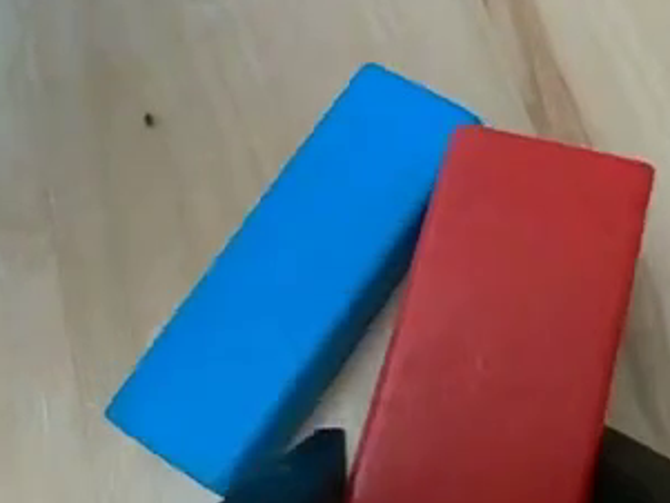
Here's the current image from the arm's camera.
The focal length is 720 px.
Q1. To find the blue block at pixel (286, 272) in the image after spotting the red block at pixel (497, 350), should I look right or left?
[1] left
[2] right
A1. [1] left

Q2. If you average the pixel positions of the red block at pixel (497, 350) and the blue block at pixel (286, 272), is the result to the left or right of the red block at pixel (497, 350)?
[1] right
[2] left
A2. [2] left

